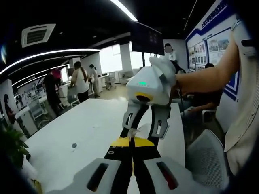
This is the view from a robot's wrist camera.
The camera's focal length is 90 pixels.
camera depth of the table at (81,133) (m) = 0.49
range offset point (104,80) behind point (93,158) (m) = 4.40
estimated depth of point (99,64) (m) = 5.40
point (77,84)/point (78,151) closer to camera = point (78,151)
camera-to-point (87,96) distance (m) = 2.14
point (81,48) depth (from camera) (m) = 3.51
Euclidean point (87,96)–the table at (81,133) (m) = 1.87
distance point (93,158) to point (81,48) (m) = 5.01
